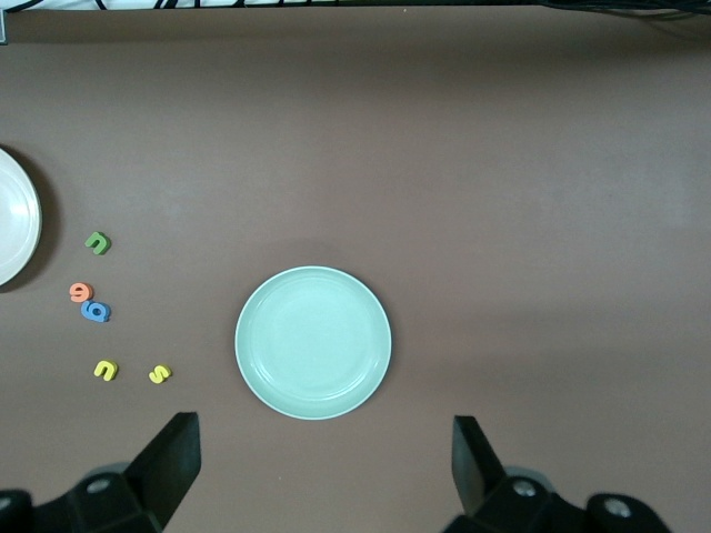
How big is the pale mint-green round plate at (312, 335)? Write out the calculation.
Actual span ≈ 19.7 cm
Edge pixels: (236, 343), (390, 343)
Span in pixels = 390 − 236 = 154 px
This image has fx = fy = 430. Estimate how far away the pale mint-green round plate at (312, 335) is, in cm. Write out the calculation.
Distance = focal length × actual span ÷ span in pixels = 430 × 19.7 ÷ 154 = 55.0 cm
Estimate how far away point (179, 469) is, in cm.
13.3
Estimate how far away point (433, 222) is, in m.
0.563
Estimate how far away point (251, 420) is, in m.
0.580
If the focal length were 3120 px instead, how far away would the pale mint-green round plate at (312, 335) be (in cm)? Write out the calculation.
Distance = focal length × actual span ÷ span in pixels = 3120 × 19.7 ÷ 154 = 399.1 cm
